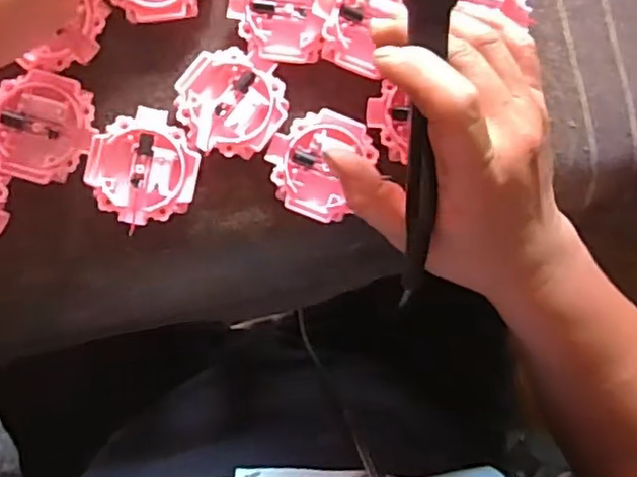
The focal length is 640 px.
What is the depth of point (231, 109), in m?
0.317
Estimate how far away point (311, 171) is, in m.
0.320
